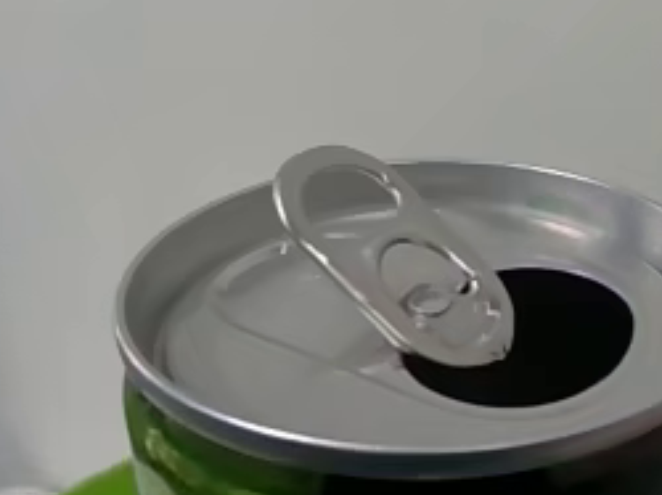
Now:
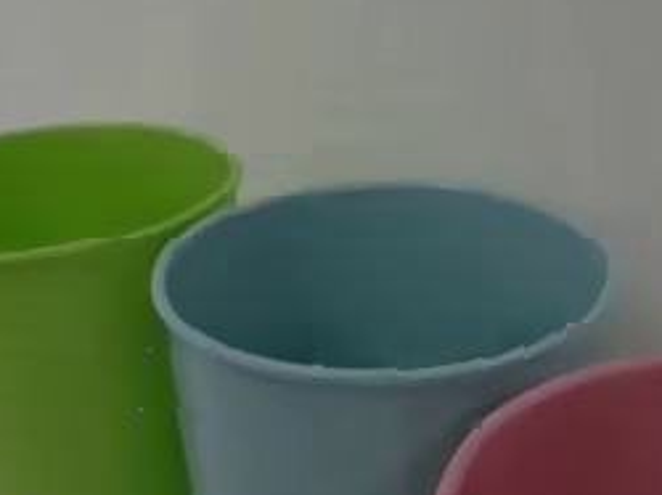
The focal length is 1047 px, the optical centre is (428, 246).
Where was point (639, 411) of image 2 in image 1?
out of view
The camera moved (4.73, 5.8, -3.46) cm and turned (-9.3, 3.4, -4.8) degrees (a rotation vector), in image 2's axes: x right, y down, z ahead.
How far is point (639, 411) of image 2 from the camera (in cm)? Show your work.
Match in image 1: out of view, so can't triangulate
Depth ≈ 30.9 cm
